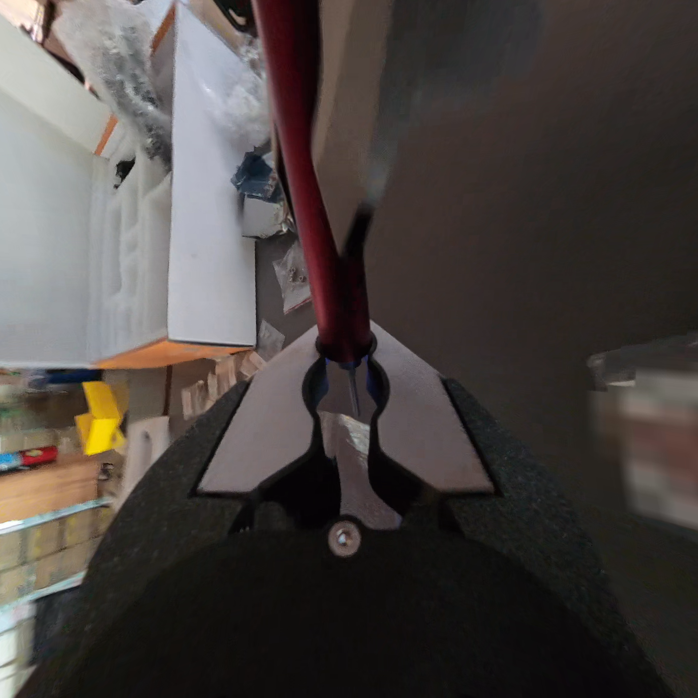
Along the viewing direction, how far away is the spot at x=34, y=594 (millimeters)? Just the number. -> 2975
What is the depth value of the spot at x=313, y=422 (millimeters)? Just the number. -> 79
Estimate the distance between the camera and the spot at x=116, y=261. Answer in millimeters. Just the number. -> 427
